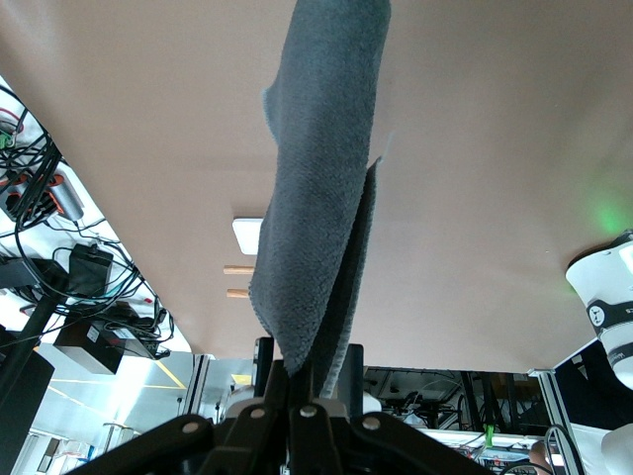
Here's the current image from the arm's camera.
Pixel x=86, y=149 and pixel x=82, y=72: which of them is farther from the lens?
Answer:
pixel x=86, y=149
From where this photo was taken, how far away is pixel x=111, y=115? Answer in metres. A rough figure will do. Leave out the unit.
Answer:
0.56
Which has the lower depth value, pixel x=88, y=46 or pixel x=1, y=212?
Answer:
pixel x=88, y=46
